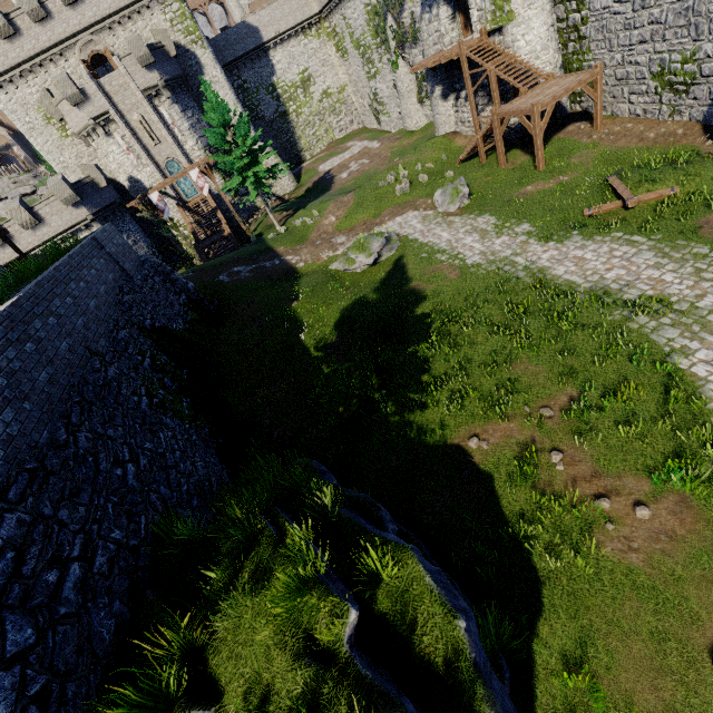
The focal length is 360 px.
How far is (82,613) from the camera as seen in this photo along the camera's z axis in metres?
5.19

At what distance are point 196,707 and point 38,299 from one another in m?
9.66

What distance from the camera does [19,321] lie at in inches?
316

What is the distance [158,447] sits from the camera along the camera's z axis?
30.4 feet

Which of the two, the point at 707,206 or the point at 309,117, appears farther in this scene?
the point at 309,117

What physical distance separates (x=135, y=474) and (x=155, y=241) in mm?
39374

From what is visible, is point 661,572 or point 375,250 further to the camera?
point 375,250

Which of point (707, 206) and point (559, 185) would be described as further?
point (559, 185)

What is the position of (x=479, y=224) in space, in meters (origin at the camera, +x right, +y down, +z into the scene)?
(6.35, -6.81, 18.39)

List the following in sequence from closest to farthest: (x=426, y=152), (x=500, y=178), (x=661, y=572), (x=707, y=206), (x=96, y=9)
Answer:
(x=661, y=572)
(x=707, y=206)
(x=500, y=178)
(x=426, y=152)
(x=96, y=9)

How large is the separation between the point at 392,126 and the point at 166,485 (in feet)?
160

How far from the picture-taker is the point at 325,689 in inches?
163

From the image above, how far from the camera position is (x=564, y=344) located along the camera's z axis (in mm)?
10805

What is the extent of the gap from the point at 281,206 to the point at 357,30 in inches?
875

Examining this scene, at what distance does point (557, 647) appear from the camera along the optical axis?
6.23 m

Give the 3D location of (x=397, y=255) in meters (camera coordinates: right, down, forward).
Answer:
(2.27, -5.62, 19.86)

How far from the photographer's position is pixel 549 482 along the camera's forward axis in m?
8.19

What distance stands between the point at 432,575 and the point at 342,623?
1.52 metres

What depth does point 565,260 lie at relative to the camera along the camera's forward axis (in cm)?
1362

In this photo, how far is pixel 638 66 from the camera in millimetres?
17328

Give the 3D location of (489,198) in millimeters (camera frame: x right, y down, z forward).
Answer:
(7475, -8851, 20016)

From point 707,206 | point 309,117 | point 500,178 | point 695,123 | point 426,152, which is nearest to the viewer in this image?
point 707,206

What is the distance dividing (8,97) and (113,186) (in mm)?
9664
